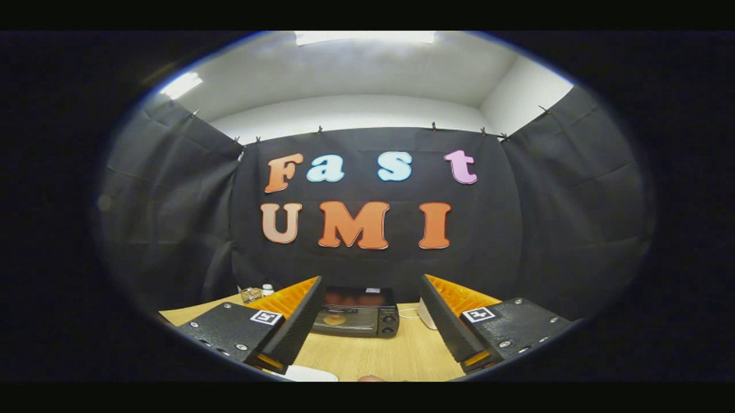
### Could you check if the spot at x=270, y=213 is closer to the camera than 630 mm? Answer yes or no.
No

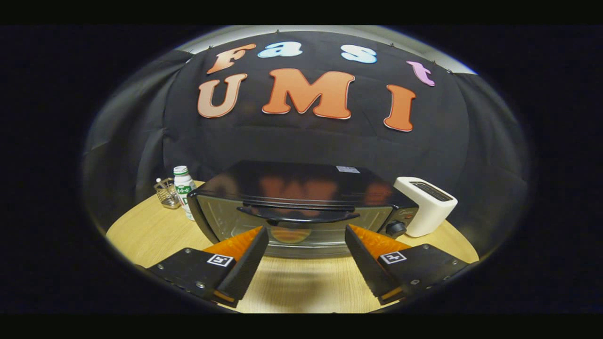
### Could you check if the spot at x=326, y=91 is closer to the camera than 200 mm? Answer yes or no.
No

